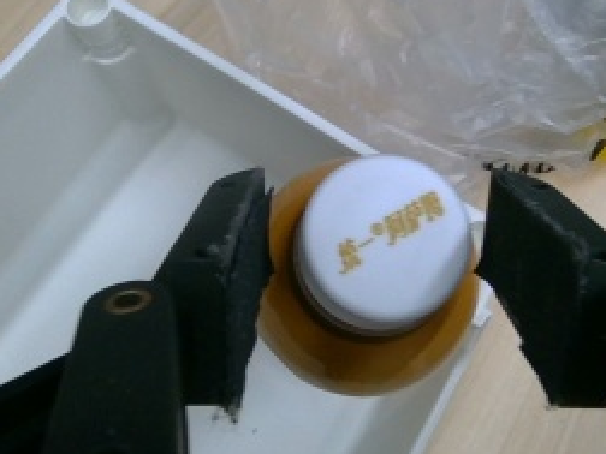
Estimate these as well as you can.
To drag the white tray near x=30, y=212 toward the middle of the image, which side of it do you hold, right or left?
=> Right.
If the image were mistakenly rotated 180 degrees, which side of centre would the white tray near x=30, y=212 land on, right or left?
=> Right.
